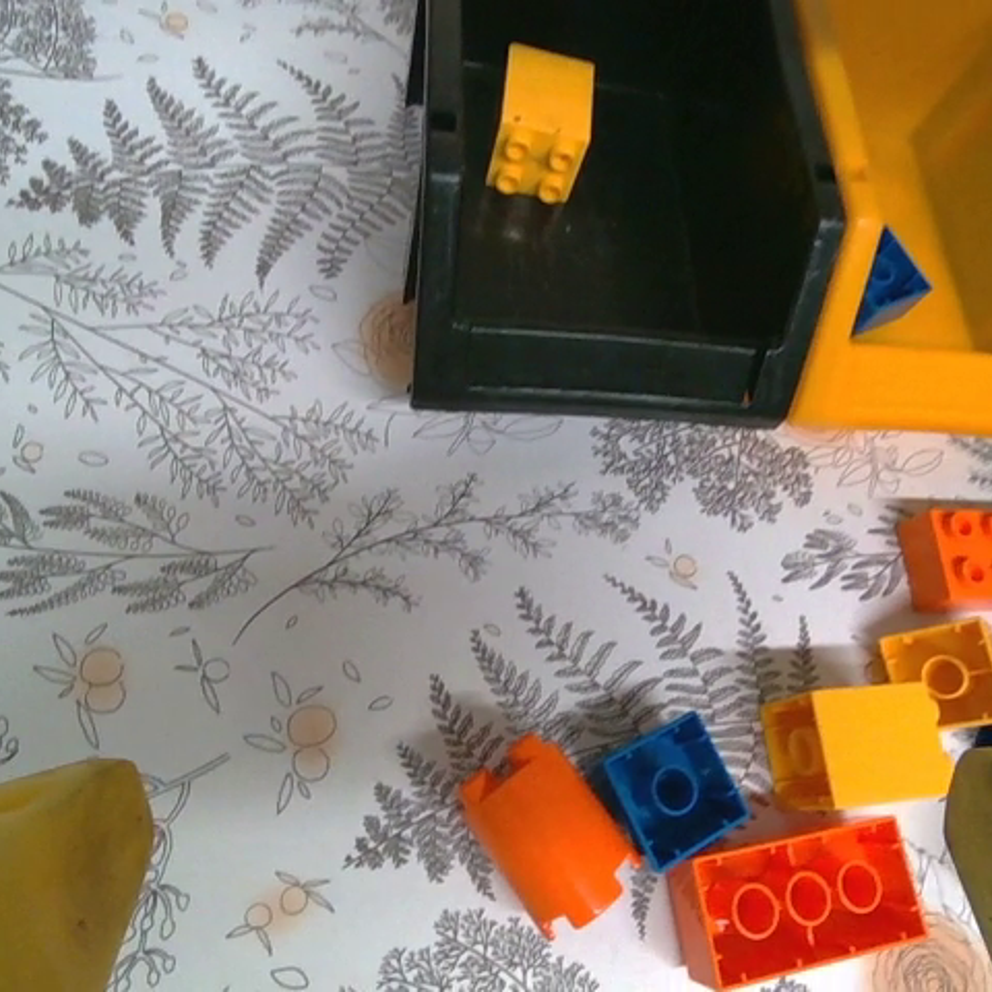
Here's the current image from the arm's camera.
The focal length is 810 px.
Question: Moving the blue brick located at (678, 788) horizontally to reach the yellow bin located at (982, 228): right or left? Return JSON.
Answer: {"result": "right"}

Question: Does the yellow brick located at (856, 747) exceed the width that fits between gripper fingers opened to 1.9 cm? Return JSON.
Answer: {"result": true}

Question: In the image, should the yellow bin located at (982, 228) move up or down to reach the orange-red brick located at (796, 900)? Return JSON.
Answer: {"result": "down"}

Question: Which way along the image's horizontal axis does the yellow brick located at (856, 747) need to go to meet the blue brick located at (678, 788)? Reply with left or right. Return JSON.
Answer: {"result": "left"}

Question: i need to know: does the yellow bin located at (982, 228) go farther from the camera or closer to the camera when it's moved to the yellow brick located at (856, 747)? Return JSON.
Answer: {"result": "closer"}

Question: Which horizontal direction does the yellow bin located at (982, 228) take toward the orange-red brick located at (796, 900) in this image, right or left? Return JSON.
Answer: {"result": "left"}

